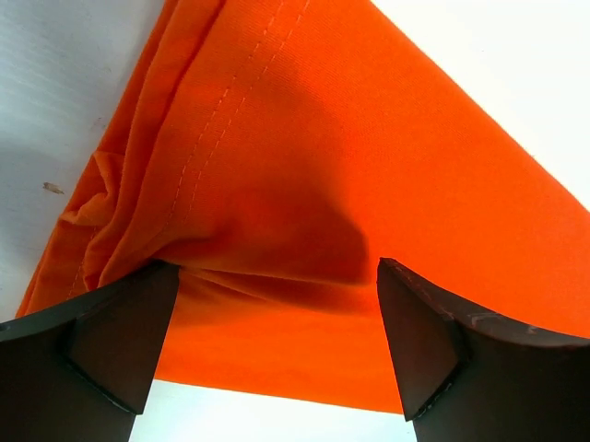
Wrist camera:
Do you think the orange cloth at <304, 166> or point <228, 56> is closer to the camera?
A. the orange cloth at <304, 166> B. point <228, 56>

B.

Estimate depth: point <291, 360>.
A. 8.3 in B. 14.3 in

A.

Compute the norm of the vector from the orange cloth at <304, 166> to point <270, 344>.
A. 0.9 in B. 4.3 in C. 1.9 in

B.

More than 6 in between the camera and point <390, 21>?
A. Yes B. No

B.

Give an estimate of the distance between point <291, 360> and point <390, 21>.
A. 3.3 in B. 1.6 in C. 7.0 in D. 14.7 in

C.

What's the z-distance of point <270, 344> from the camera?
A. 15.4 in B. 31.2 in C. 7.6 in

C.

